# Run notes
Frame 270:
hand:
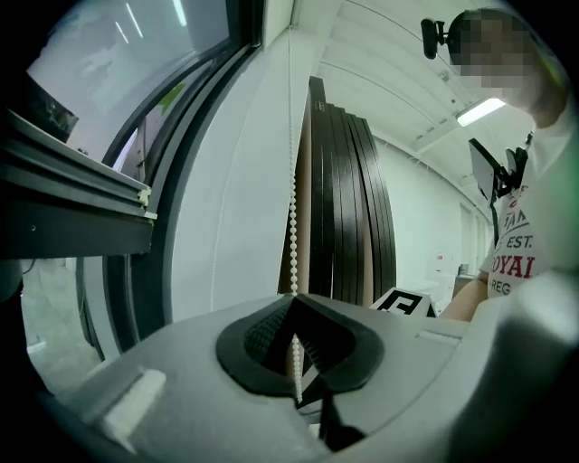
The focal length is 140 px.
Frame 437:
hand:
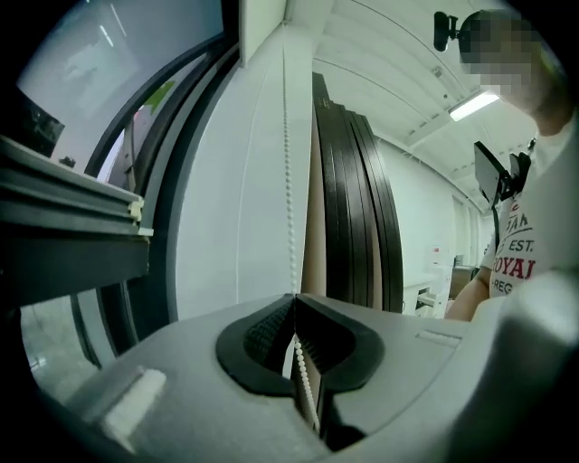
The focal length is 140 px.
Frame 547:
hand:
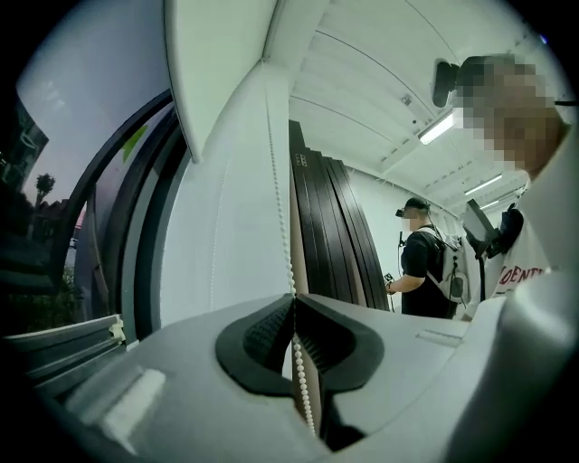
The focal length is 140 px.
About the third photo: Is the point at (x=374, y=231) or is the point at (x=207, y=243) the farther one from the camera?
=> I'd go with the point at (x=374, y=231).
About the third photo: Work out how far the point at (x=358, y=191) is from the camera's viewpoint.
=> Estimated at 191.1 centimeters.
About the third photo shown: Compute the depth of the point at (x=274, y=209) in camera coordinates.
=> Around 28.4 centimeters.
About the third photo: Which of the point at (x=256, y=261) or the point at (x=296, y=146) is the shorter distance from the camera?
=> I'd say the point at (x=256, y=261).
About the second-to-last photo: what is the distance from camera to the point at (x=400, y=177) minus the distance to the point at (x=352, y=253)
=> Around 121.8 centimeters, I think.
